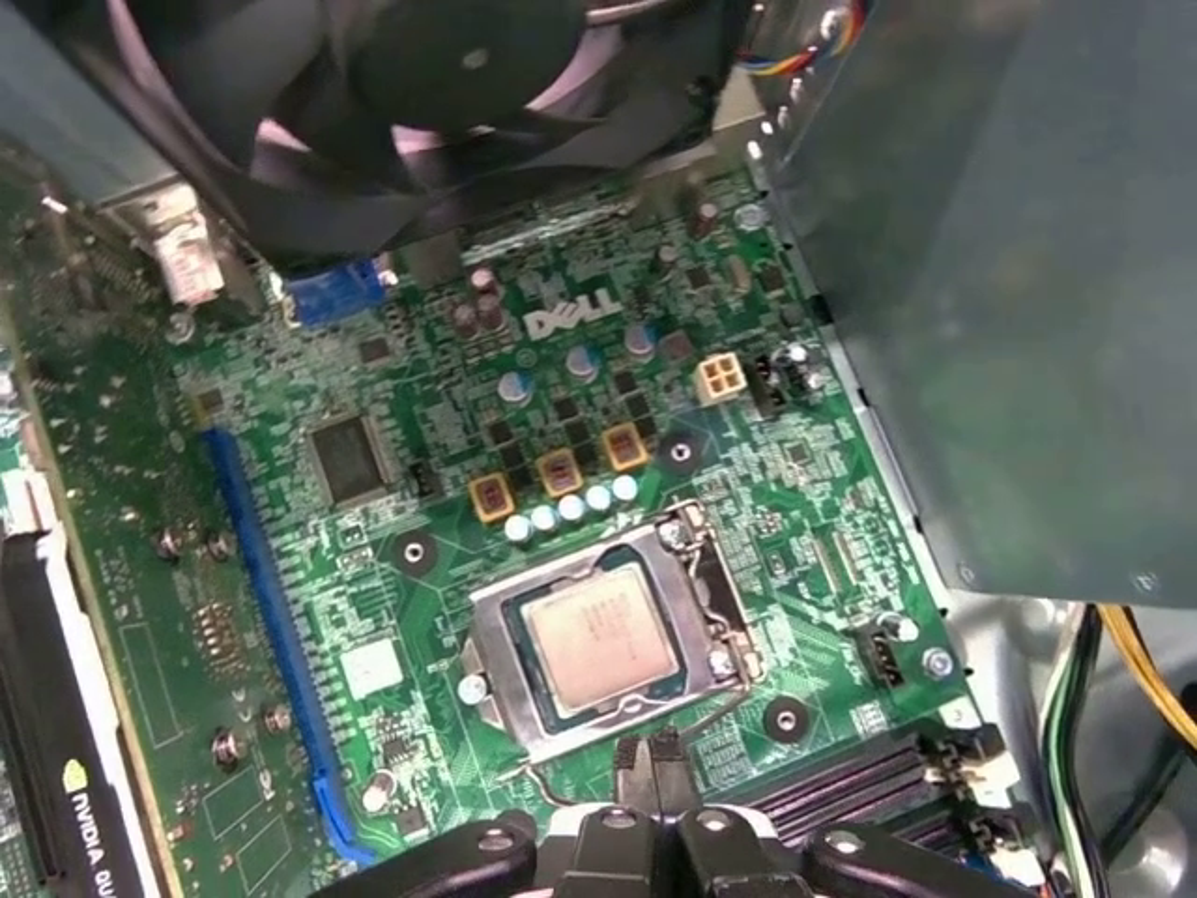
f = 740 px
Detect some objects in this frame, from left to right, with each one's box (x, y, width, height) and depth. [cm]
- green computer motherboard: [4, 174, 963, 722], 19.2 cm
- black cooling fan: [15, 0, 735, 271], 12.4 cm
- yellow black cable: [1100, 606, 97, 144], 17.7 cm

